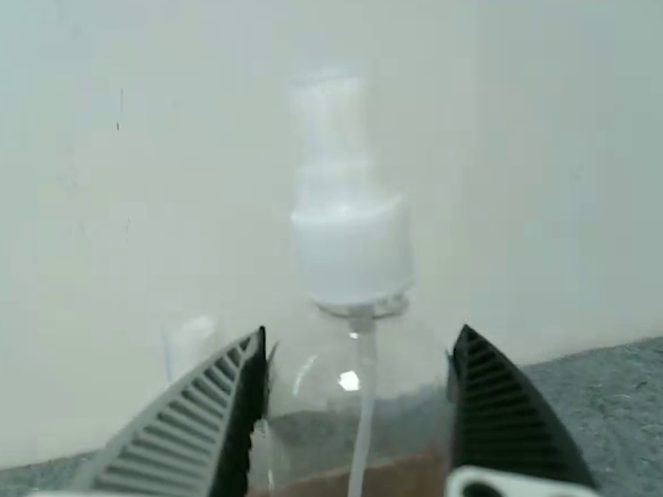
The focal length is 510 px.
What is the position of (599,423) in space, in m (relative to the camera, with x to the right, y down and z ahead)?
(0.199, 0.130, 0.378)

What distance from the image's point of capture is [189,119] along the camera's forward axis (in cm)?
35.0

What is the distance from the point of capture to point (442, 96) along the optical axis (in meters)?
0.380

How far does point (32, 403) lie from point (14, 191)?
0.591 feet

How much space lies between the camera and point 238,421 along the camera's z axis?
0.096 meters

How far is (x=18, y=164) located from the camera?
0.338 metres

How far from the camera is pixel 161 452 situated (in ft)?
0.280

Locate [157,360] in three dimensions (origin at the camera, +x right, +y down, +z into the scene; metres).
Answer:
(-0.146, 0.094, 0.421)

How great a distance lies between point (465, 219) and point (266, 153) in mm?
177

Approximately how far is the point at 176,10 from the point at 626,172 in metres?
0.379

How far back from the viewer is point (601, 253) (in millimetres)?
474

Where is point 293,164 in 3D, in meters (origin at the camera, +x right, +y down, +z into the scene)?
(-0.028, -0.062, 0.378)

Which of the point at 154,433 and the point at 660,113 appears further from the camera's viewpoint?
the point at 660,113

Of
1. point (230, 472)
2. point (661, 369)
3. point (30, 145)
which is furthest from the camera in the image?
point (661, 369)

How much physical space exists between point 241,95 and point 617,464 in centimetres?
35.6

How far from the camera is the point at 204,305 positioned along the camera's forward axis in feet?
1.349

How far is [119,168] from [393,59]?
0.205 metres

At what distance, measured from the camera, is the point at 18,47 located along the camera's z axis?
30.7 cm

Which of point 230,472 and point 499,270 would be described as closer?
point 230,472

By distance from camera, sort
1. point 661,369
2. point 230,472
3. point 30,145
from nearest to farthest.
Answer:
1. point 230,472
2. point 30,145
3. point 661,369

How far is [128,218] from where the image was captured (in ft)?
1.212

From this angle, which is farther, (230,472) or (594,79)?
(594,79)

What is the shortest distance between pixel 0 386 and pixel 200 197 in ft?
0.739
